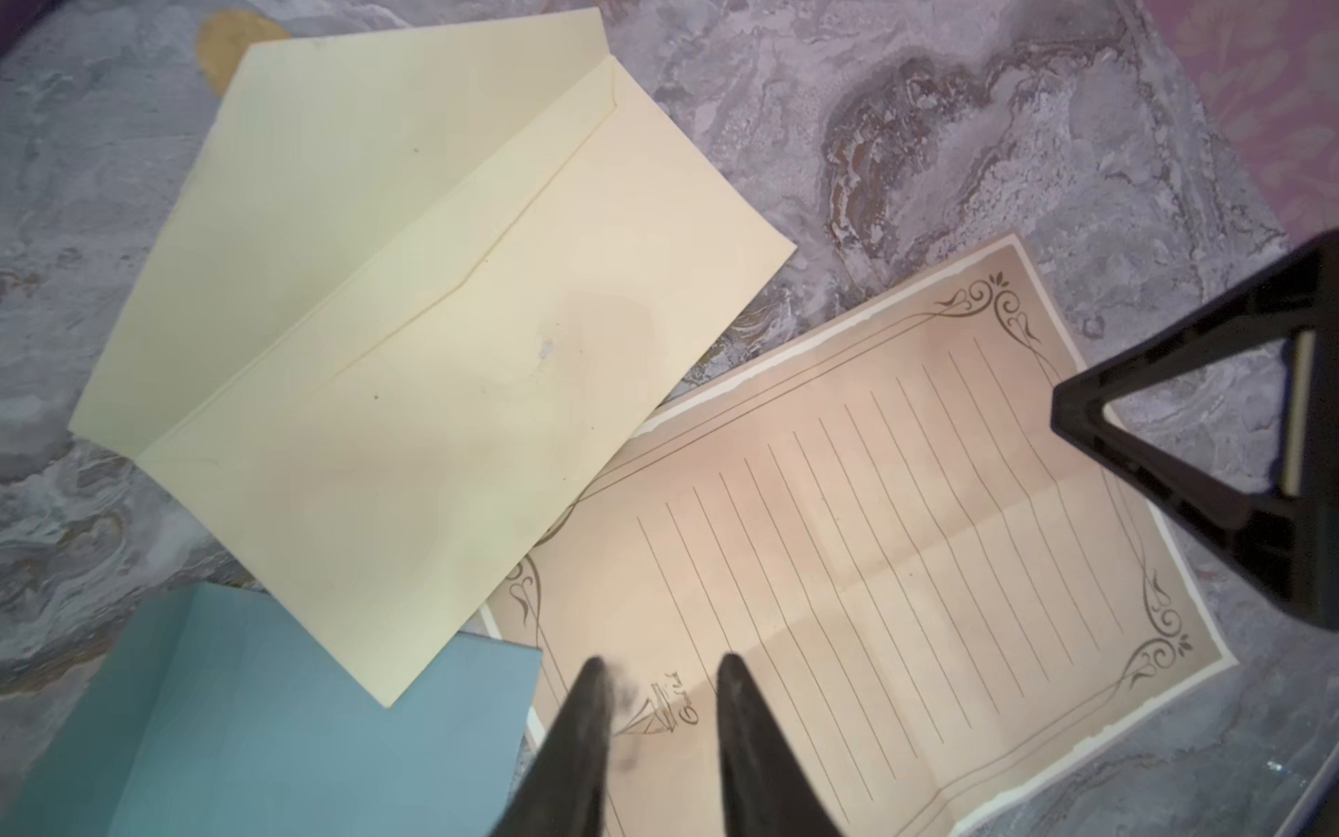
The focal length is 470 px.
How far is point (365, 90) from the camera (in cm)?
15.1
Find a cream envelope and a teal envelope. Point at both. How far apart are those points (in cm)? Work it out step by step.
Cream envelope: at (457, 254), depth ~ 17.8 cm
Teal envelope: at (220, 734), depth ~ 14.8 cm
Gap in the image plane ~ 16.4 cm
Depth gap = 17.8 - 14.8 = 3.0 cm
Distance = sqrt(gap in the image plane**2 + depth gap**2) = sqrt(16.4**2 + 3.0**2) = 16.7 cm
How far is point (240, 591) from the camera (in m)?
0.153
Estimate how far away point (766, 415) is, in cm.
19.4
